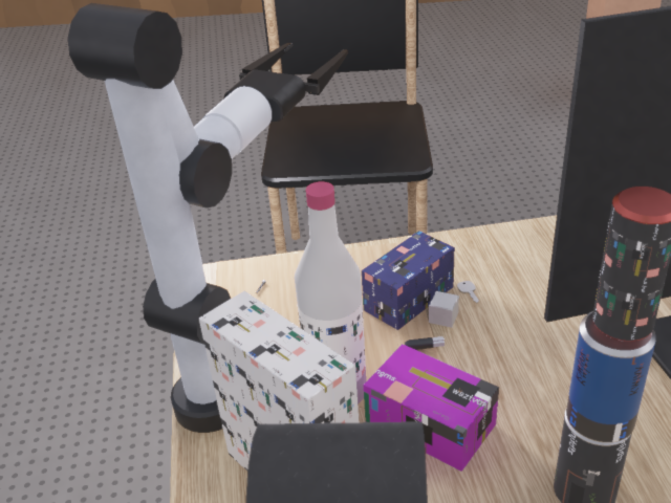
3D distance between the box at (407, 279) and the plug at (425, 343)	8.9 centimeters.
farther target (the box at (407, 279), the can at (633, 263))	The box.
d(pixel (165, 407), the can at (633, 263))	155.9 centimeters.
